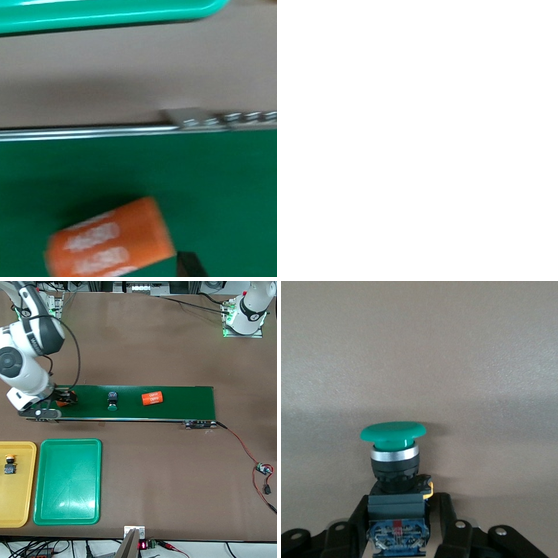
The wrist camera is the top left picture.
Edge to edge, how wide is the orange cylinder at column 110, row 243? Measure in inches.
~1.6 inches.
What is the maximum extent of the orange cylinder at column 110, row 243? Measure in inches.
~3.2 inches.
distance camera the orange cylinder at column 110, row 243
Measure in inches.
~9.4 inches.
